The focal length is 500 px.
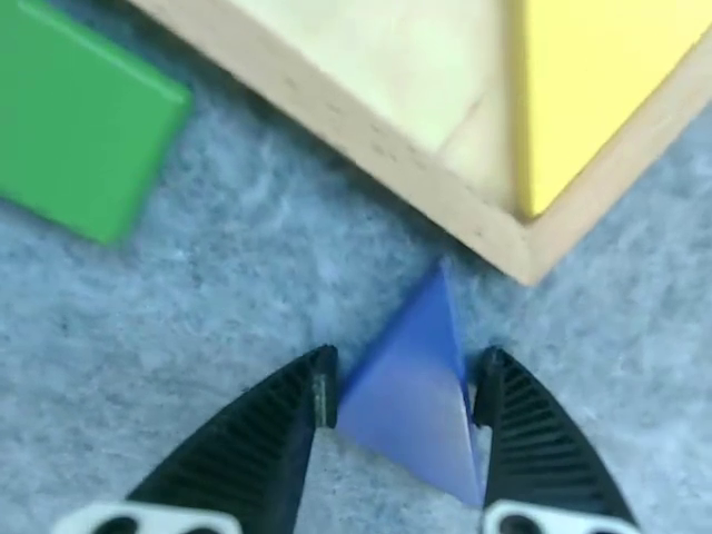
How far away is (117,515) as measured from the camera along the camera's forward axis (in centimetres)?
7.1

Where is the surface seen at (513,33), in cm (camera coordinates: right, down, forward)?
(2.4, -3.9, 8.4)

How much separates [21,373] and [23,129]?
0.209 feet

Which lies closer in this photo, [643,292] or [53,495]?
[643,292]

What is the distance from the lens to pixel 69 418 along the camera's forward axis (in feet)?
0.414

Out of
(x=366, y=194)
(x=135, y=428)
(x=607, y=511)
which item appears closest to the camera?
(x=607, y=511)

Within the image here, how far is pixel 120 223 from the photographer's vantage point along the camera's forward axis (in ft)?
0.314

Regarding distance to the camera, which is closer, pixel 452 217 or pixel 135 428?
pixel 452 217

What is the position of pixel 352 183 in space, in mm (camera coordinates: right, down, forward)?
(-3, -17, 100)

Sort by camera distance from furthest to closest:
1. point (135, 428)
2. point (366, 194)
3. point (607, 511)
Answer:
point (135, 428)
point (366, 194)
point (607, 511)

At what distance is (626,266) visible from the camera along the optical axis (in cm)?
10.6

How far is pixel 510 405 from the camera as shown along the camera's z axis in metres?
0.098

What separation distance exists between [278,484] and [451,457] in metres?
0.050

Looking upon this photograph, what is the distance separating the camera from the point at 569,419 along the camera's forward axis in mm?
94

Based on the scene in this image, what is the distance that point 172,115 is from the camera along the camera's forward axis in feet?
0.287

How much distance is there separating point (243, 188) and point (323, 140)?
0.75 inches

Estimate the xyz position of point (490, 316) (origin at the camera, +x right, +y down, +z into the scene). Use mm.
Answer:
(27, 11, 111)

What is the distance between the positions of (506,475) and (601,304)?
47 millimetres

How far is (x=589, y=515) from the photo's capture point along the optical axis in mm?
75

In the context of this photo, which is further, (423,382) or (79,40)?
(423,382)

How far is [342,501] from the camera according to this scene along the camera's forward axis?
0.447 ft

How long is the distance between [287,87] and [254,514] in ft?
0.225

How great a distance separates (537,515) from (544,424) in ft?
0.074
